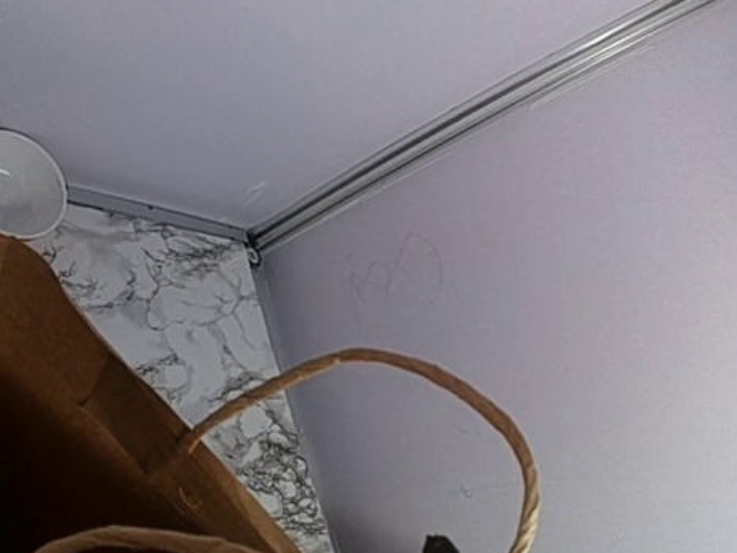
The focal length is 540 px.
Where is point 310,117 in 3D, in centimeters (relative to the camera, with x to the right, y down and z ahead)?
(-6.6, -18.5, 60.9)

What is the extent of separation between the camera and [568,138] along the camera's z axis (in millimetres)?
639

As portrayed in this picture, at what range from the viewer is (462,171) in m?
0.705

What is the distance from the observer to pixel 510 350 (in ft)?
2.127

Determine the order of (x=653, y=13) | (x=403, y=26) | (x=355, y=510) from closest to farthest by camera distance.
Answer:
(x=403, y=26) → (x=653, y=13) → (x=355, y=510)

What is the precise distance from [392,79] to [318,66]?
10.0cm

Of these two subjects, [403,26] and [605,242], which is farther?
[605,242]

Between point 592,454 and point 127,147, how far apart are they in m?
0.635

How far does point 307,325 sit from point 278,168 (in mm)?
240

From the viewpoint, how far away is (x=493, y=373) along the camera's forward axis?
2.150 ft

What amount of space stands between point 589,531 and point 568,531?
1.02 inches

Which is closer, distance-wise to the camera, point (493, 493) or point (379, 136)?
point (493, 493)

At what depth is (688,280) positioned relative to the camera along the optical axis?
0.551m

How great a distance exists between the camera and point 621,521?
0.550 metres

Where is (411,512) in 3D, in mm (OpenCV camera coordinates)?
(62, 316, 681)

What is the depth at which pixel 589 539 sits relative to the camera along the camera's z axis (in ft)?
1.853

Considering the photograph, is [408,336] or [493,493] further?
[408,336]

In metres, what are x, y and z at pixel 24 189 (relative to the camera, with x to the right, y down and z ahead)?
(-0.333, -0.087, 0.448)

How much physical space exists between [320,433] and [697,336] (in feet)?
1.720

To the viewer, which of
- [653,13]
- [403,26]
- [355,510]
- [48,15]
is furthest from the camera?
[355,510]

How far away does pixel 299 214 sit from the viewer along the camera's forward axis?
0.801 meters

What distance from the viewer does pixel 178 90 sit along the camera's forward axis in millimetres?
488

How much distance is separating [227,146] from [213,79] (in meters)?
0.121
